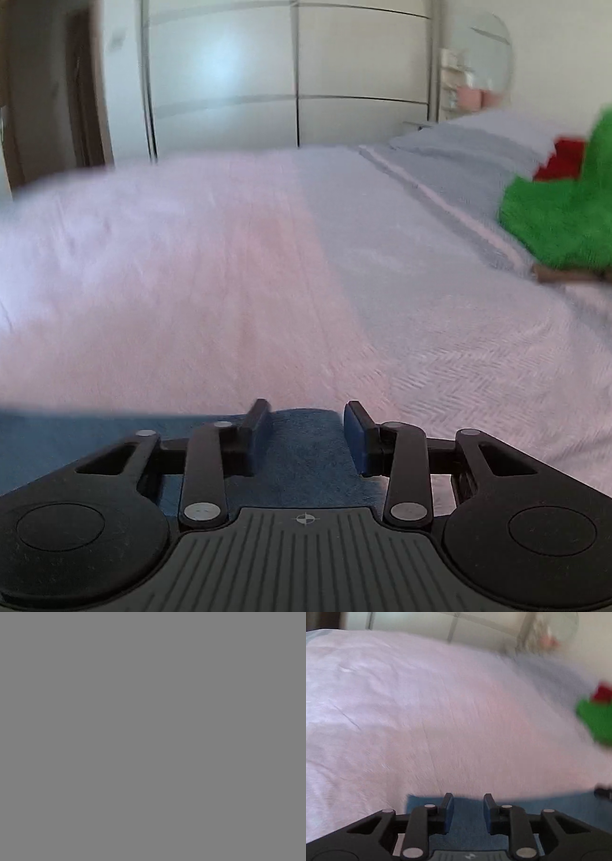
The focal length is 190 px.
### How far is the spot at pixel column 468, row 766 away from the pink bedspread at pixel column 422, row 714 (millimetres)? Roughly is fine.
157 mm

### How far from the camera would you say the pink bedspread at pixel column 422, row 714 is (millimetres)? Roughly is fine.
390 mm

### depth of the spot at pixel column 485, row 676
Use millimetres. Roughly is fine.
698 mm

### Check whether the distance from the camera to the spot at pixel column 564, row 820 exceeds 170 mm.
No

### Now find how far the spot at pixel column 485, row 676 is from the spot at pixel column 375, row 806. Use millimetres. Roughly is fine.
619 mm

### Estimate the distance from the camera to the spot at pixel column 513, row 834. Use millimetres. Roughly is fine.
70 mm

